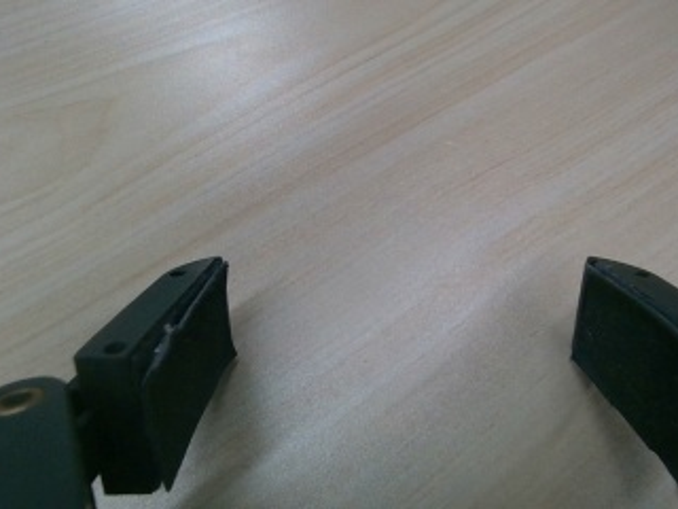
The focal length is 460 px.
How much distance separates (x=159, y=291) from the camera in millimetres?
74

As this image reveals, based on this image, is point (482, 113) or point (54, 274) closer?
point (54, 274)

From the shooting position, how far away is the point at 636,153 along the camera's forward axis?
135mm

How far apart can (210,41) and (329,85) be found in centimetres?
4.7

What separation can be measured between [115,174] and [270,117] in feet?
0.158

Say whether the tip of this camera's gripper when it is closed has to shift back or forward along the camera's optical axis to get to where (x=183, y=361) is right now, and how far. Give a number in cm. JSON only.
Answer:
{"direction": "back", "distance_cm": 4.4}

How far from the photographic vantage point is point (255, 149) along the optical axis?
0.450 ft

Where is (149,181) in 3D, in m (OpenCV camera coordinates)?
(-0.054, -0.021, 0.132)

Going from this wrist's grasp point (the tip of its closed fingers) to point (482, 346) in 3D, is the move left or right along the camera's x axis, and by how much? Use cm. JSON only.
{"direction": "right", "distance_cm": 1.9}

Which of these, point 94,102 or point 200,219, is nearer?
point 200,219

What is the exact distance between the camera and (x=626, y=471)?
9.5cm

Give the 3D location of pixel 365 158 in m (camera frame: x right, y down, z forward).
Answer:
(0.008, -0.028, 0.135)

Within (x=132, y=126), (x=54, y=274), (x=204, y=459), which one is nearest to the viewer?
(x=204, y=459)

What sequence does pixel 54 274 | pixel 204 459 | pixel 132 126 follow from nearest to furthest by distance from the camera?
1. pixel 204 459
2. pixel 54 274
3. pixel 132 126

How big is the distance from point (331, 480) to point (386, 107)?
107 millimetres

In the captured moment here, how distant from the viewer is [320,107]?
145 millimetres

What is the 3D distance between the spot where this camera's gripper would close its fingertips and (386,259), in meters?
0.009

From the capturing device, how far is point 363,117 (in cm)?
14.3

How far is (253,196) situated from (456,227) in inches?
2.24

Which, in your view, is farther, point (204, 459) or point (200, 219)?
point (200, 219)

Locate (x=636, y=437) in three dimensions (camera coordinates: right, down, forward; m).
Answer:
(0.066, 0.041, 0.098)

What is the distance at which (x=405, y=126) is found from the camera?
0.462 ft

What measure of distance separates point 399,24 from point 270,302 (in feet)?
0.372

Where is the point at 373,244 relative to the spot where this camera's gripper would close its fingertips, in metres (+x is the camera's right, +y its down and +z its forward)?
(-0.006, -0.009, 0.010)

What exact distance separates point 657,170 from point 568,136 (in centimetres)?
2.7

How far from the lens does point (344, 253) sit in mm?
121

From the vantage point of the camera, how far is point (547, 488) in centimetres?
9.4
